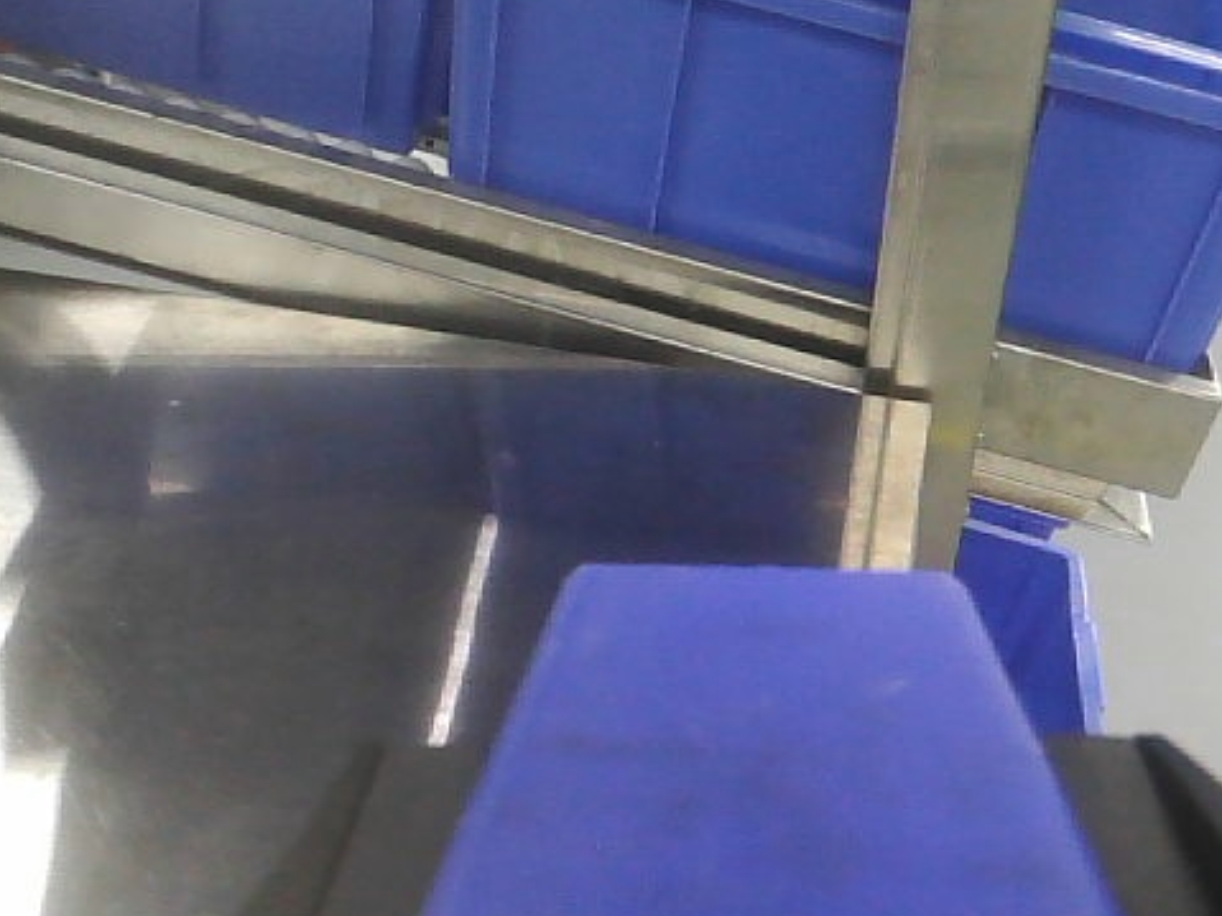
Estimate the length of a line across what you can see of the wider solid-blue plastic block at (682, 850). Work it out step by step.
Real span ≈ 3.9 cm
Opposite edges: (452, 850), (1085, 850)
Apparent span = 1085 - 452 = 633 px
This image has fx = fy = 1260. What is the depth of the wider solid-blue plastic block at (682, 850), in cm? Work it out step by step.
Distance = focal length × real span / apparent span = 1260 × 3.9 / 633 = 7.8 cm
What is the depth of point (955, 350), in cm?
63.9
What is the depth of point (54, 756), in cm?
40.1
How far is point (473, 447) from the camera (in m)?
0.586
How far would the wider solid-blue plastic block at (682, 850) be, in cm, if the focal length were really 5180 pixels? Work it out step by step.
Distance = focal length × real span / apparent span = 5180 × 3.9 / 633 = 31.9 cm
